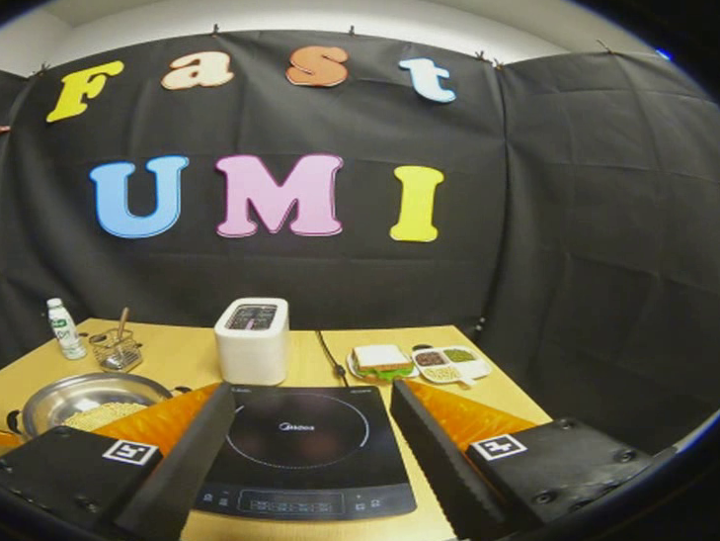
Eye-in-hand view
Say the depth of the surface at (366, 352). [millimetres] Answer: 609 mm
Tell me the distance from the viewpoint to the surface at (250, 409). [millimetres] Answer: 394 mm
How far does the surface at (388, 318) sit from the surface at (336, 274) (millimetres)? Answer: 251 mm
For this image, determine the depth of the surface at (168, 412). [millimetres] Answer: 90 mm
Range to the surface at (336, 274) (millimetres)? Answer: 919 mm
